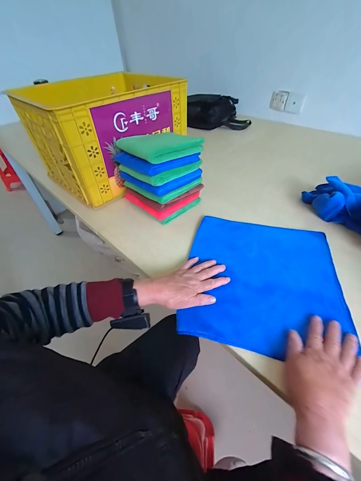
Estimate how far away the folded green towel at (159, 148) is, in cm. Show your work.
Edge pixels: (119, 149), (204, 140)
Actual size ≈ 21.7 cm
Size in pixels = sqrt((204 - 119)^2 + (149 - 140)^2) = 85 px
Focal length ≈ 210 px
Distance from the camera = focal length * actual size / size in pixels = 210 * 21.7 / 85 = 53.6 cm
